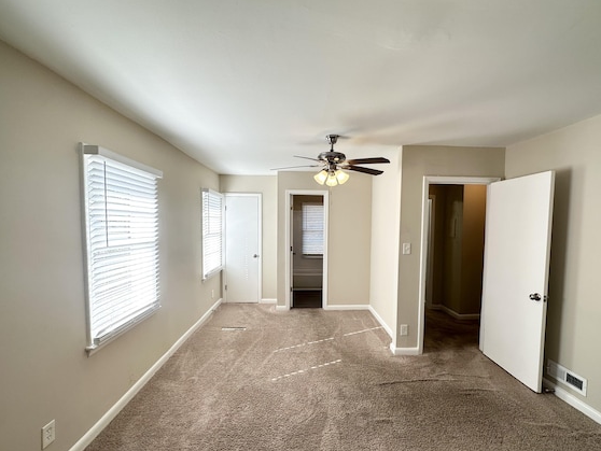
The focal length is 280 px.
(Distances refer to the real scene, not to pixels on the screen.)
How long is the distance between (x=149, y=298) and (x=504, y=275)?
3575mm

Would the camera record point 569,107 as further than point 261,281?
No

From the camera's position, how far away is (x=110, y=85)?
6.12ft

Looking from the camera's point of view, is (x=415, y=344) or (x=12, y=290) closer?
(x=12, y=290)

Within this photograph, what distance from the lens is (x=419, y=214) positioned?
3143 millimetres

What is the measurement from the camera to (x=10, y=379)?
4.55 feet

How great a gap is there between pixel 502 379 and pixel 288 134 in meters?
3.20

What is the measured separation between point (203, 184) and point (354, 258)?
9.00 feet

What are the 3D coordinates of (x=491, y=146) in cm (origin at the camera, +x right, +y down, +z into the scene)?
(214, -87, 310)

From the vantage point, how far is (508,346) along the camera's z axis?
273 centimetres

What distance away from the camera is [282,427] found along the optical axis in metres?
2.00

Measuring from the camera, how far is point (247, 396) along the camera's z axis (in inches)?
93.9

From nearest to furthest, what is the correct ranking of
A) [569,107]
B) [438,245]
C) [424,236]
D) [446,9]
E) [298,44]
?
[446,9] → [298,44] → [569,107] → [424,236] → [438,245]

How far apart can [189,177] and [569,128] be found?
13.2 feet

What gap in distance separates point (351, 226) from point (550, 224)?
8.96 ft

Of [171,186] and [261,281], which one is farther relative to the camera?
[261,281]

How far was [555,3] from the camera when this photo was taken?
1.11 meters

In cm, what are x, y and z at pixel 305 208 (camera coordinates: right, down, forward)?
(12, -37, 629)

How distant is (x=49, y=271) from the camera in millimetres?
1625

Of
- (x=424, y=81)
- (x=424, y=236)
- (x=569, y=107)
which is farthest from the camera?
(x=424, y=236)

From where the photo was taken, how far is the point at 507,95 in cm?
186

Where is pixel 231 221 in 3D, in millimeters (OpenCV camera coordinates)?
(-1277, -62, 5220)

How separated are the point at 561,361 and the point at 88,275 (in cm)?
387
